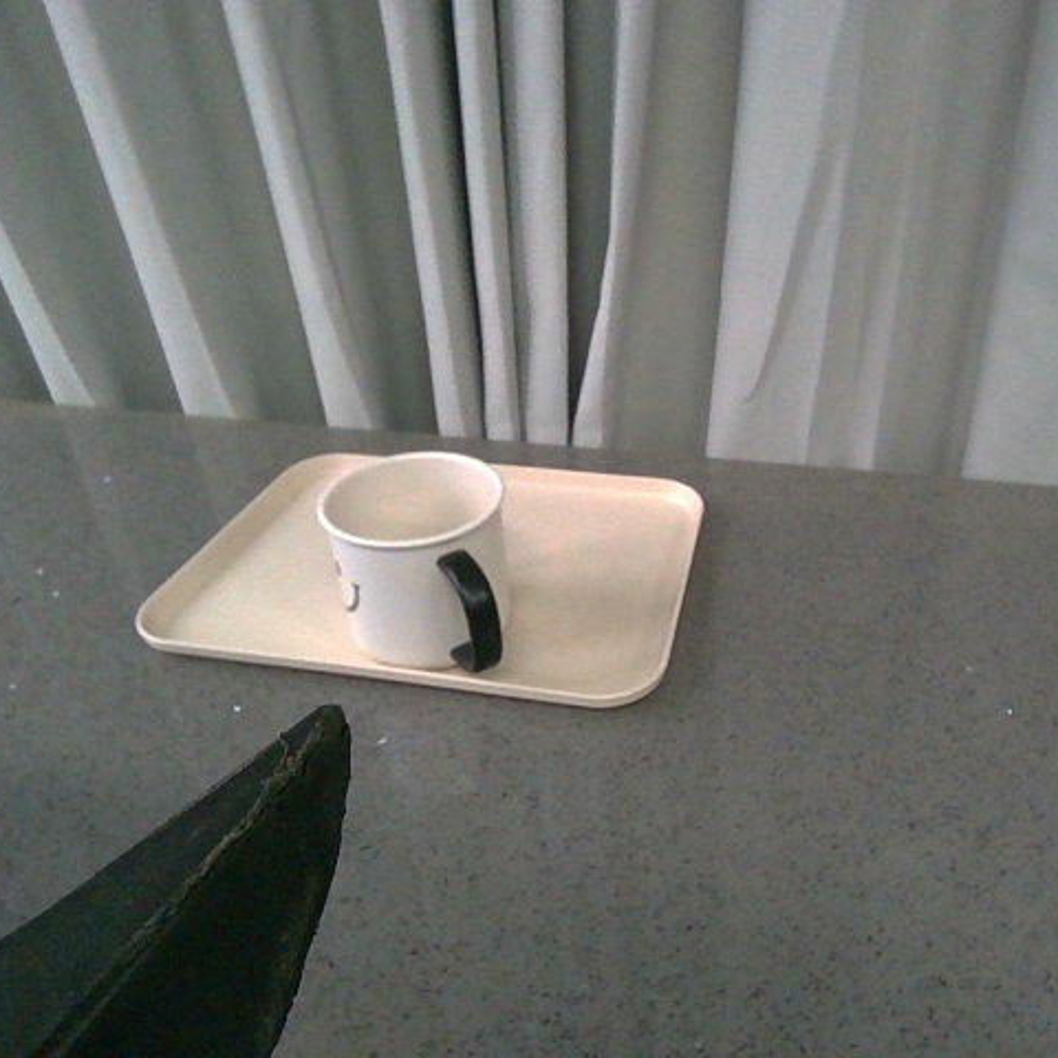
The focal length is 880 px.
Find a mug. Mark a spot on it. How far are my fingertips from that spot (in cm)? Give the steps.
Where the fingertips would meet: pixel (711, 736), depth ≈ 10.0 cm
Mug: pixel (413, 571), depth ≈ 42.7 cm
Forward = object depth - fingertip depth = 42.7 - 10.0 = 32.7 cm
Right of the fingertips ≈ -11.9 cm
Down from the fingertips ≈ -0.7 cm
Distance = sqrt(forward^2 + right^2 + down^2) = sqrt(32.7^2 + (-11.9)^2 + (-0.7)^2) = 34.8 cm
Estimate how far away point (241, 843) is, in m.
0.075
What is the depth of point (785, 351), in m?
0.611
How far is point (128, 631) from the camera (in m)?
0.501
